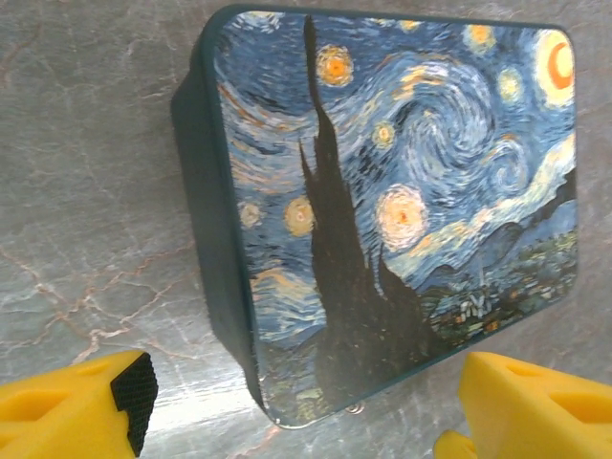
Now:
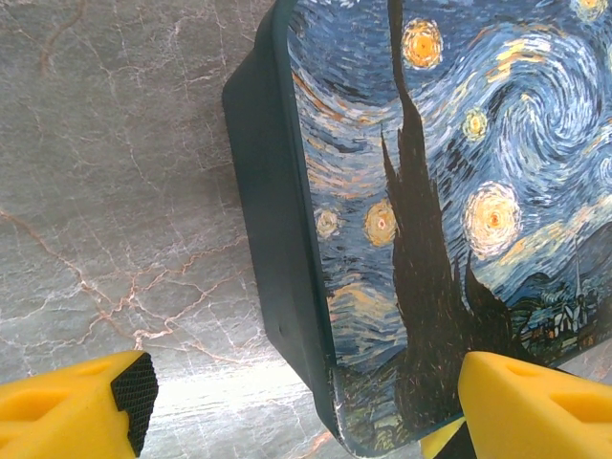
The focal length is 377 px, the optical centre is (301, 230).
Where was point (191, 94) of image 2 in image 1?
[144, 109]
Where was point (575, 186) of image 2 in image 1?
[475, 191]
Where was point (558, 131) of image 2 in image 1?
[458, 143]
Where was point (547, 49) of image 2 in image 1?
[445, 74]
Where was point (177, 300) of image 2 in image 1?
[132, 300]
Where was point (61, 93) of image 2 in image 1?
[18, 107]
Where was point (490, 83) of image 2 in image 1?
[395, 100]
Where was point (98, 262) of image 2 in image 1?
[54, 265]
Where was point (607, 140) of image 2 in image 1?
[501, 152]
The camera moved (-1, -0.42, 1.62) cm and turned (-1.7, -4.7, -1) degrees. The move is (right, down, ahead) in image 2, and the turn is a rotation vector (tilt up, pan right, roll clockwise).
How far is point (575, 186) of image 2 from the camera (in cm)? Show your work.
Same point in image 1: (475, 191)
Lens distortion: small
Without the rotation = (475, 191) rotated by (1.7, 4.7, 1) degrees = (516, 181)
Parallax in x = 516 - 575 = -59 px
Pixels from centre = 516 - 301 = 215 px
Depth = (focal length × move right - pixels from centre × move ahead) / parallax = (377 × (-1) - 215 × 1.62) / (-59) = (-377 - 348.3) / (-59) = -725.3 / (-59) = 12.3 cm
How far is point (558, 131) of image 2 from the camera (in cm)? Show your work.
Same point in image 1: (458, 143)
Lens distortion: small
Without the rotation = (458, 143) rotated by (1.7, 4.7, 1) degrees = (499, 131)
Parallax in x = 499 - 558 = -59 px
Pixels from centre = 499 - 301 = 198 px
Depth = (focal length × move right - pixels from centre × move ahead) / parallax = (377 × (-1) - 198 × 1.62) / (-59) = (-377 - 320.76) / (-59) = -697.76 / (-59) = 11.8 cm
